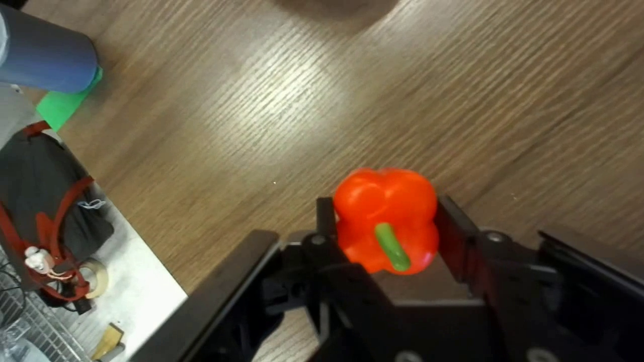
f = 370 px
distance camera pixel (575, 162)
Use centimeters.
20.0 centimeters.

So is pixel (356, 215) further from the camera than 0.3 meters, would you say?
Nope.

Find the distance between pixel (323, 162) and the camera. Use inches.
8.9 inches.

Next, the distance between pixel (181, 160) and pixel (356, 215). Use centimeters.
14.4 centimeters.

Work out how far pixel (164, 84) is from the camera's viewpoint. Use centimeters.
24.3 centimeters.

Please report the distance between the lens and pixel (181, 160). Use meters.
0.246 meters.

